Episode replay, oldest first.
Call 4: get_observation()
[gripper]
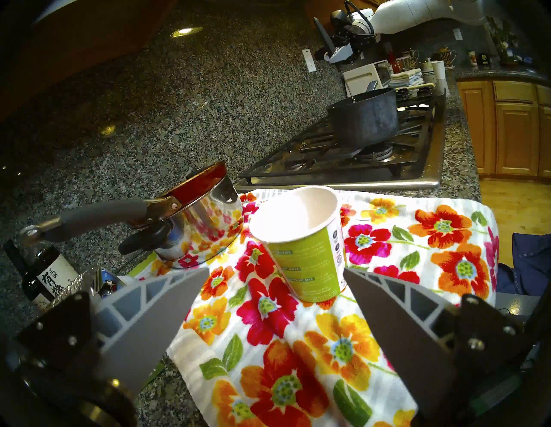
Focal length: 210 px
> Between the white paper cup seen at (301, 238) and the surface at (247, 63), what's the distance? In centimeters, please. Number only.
78.0
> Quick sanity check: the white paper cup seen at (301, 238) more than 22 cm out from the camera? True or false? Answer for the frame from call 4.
False
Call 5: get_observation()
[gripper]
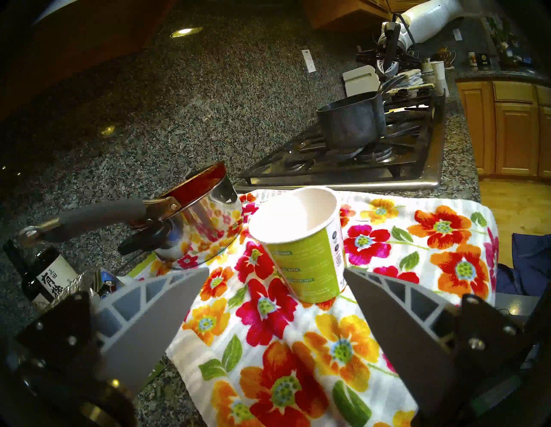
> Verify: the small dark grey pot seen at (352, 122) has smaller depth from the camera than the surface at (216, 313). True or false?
False
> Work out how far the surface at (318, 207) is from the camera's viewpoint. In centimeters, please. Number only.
21.2
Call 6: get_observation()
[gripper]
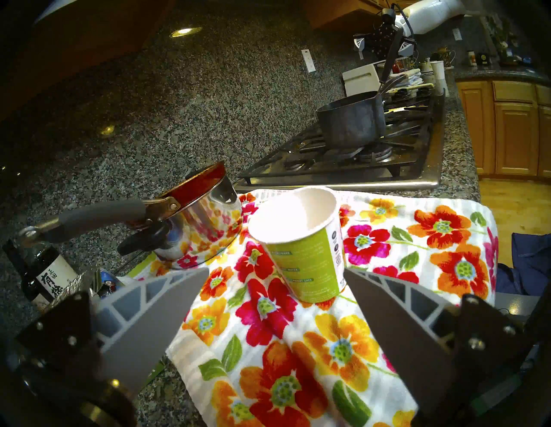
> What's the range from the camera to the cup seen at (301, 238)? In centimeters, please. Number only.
15.6
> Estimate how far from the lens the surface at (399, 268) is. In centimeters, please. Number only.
20.0
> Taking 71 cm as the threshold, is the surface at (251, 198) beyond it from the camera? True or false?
False
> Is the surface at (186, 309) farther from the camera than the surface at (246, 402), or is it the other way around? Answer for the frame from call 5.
surface at (246, 402)
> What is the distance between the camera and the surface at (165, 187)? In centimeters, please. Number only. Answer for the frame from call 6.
54.2
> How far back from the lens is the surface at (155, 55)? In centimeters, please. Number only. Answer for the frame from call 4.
47.5
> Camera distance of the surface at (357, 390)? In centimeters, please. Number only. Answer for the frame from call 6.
12.8
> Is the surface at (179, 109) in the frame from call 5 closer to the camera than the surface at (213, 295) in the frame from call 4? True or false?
False
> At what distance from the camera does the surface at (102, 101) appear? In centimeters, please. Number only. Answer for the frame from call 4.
40.7
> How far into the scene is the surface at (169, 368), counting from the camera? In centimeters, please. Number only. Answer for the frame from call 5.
19.8
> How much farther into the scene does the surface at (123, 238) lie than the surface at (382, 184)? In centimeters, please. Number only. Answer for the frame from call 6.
14.1
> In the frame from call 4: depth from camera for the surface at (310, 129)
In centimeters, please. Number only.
87.6
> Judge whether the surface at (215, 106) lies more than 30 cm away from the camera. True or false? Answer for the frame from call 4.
True
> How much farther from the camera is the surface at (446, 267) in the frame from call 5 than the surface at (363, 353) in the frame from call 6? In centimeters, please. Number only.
2.9
